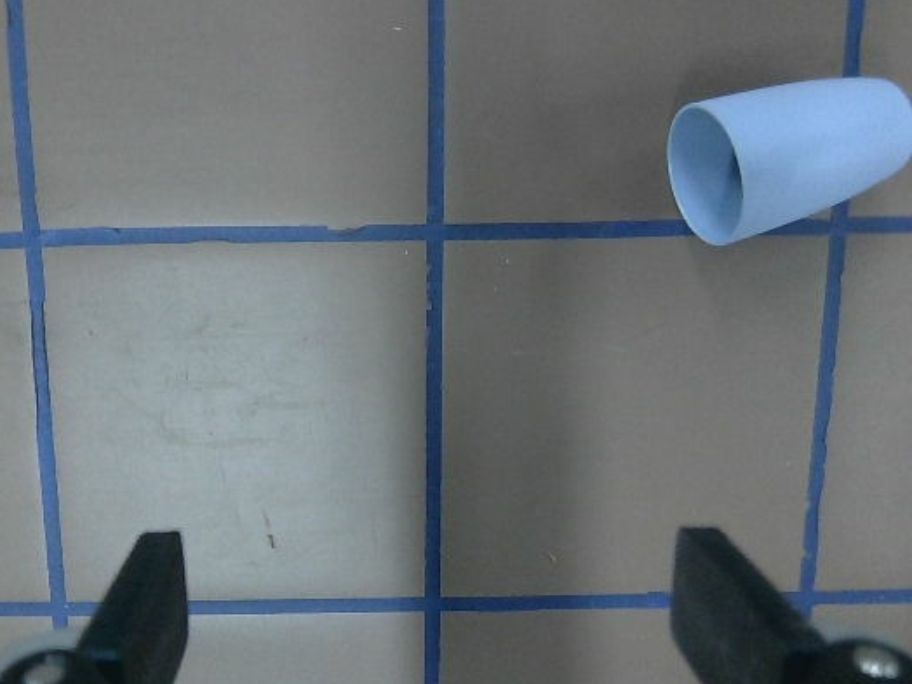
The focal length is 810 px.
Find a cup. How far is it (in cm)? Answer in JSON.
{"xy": [763, 159], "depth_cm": 40.3}
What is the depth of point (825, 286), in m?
0.490
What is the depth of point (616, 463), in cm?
50.7
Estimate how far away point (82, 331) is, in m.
0.492
